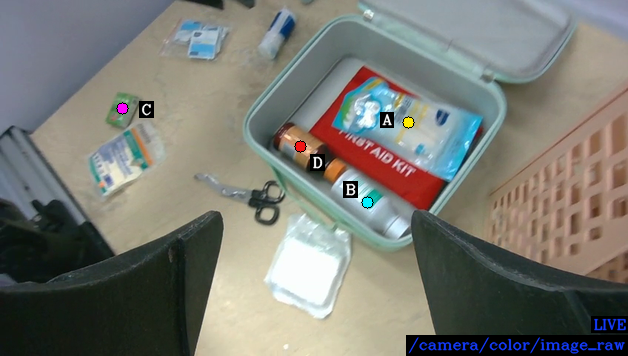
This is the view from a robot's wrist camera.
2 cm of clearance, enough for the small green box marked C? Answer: No.
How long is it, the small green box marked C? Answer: 6.0 cm.
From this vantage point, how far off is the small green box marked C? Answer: 52.7 cm.
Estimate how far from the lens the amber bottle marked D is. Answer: 41.3 cm.
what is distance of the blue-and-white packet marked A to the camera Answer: 41.1 cm.
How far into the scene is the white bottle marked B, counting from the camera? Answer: 37.7 cm.
